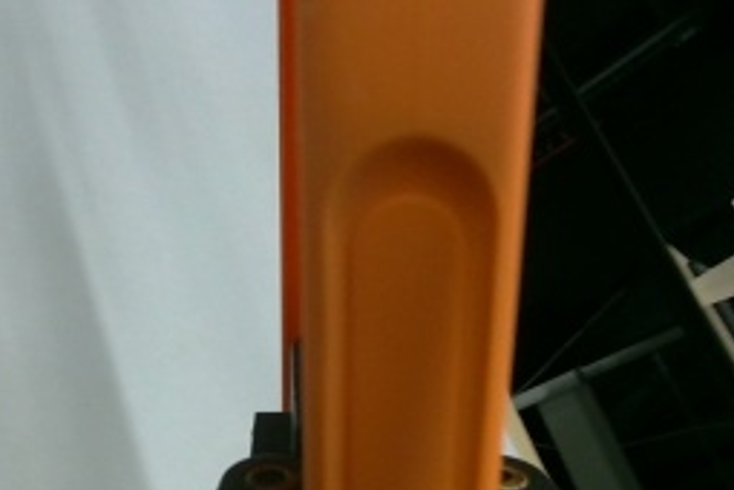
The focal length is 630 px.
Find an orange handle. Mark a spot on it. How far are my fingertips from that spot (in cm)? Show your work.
Where the fingertips would meet: at (347, 378), depth ≈ 11.2 cm
Orange handle: at (407, 67), depth ≈ 3.6 cm
Forward = object depth − fingertip depth = 3.6 − 11.2 = -7.6 cm
Right of the fingertips ≈ -0.3 cm
Down from the fingertips ≈ -2.2 cm
Straight-line distance = √(forward² + right² + down²) = √((-7.6)² + (-0.3)² + (-2.2)²) = 7.9 cm
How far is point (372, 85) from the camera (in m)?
0.036
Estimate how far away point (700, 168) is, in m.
1.464
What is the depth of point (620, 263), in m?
1.683
